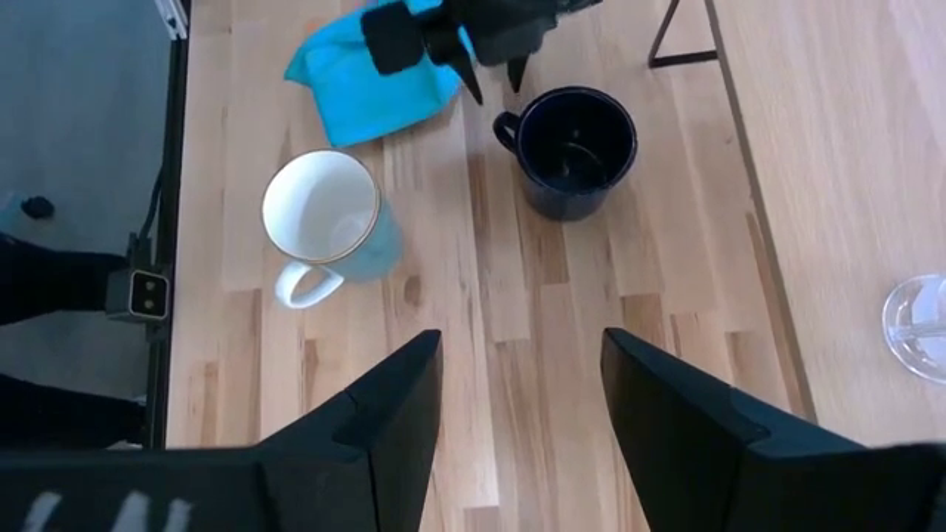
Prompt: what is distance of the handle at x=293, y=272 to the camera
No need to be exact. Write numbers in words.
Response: thirty-eight centimetres

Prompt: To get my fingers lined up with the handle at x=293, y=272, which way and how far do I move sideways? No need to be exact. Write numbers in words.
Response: left by sixteen centimetres

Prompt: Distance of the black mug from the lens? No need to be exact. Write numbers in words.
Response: forty-seven centimetres

